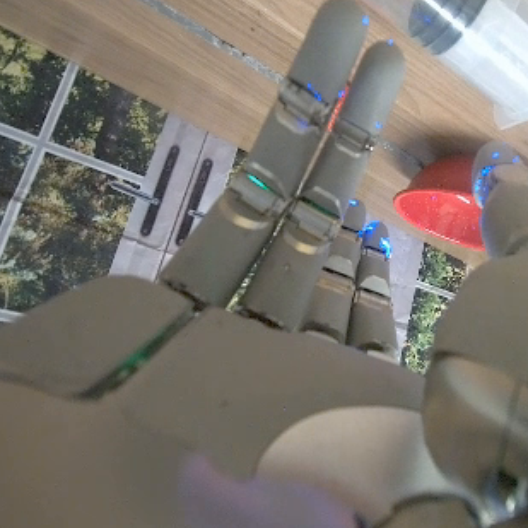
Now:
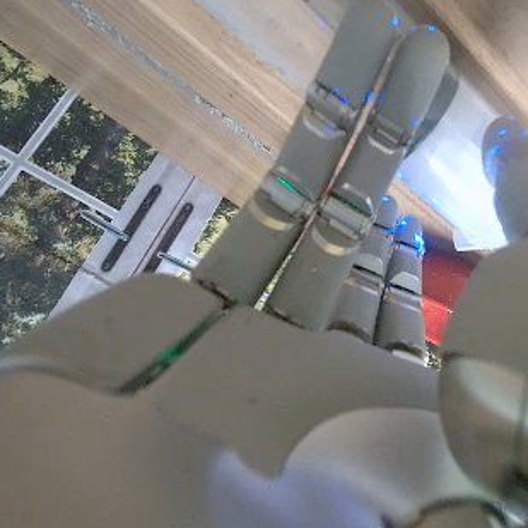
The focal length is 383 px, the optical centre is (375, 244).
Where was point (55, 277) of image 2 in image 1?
[101, 248]
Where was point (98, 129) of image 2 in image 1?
[106, 98]
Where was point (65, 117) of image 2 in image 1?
[73, 91]
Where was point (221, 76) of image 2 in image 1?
[241, 10]
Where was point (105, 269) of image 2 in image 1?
[144, 233]
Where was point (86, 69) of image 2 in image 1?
[90, 34]
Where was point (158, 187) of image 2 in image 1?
[175, 147]
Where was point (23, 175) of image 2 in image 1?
[48, 156]
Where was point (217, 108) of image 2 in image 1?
[237, 47]
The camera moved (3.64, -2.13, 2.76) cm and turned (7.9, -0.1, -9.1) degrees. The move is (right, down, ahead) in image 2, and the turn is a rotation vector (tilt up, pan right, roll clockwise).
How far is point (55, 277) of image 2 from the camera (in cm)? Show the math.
Same point in image 1: (101, 248)
Lens distortion: small
Corrected for the turn = (101, 248) rotated by (-7.9, 0.1, 9.1) degrees = (100, 257)
Shift in x = 100 - 55 = 45 px
Pixels from centre = 100 - 375 = -275 px
Depth = (focal length × move right - pixels from centre × move ahead) / shift = (383 × 3.64 - (-275) × 2.76) / 45 = (1394.12 - (-759)) / 45 = 2153.12 / 45 = 47.8 cm
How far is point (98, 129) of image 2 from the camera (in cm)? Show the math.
Same point in image 1: (106, 98)
Lens distortion: small, but non-square pixels can throw off triangulation
Estimated depth ≈ 50.6 cm
